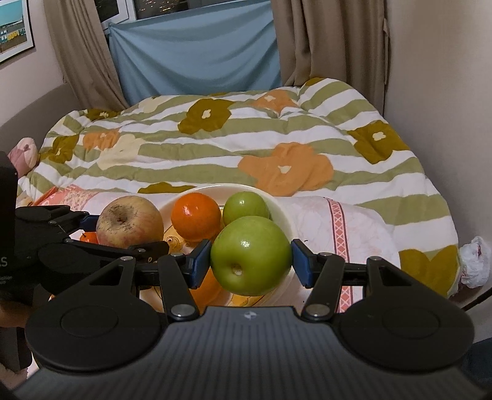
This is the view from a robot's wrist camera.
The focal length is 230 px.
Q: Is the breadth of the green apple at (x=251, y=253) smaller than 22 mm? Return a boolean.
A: false
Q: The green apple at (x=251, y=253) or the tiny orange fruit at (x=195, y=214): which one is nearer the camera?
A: green apple
